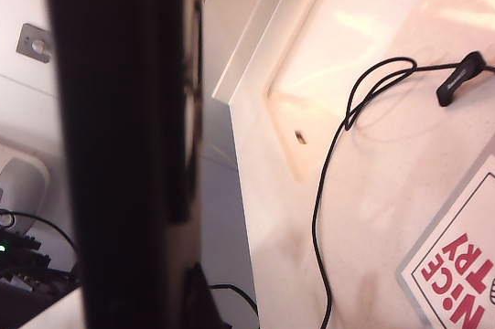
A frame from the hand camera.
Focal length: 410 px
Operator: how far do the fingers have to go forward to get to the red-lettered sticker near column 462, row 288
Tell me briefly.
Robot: Approx. 7.9 centimeters.
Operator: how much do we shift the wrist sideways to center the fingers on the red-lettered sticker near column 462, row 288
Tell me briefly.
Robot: 13.7 centimeters right, more or less.
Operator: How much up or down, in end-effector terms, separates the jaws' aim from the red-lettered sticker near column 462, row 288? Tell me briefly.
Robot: Roughly 10.5 centimeters down.
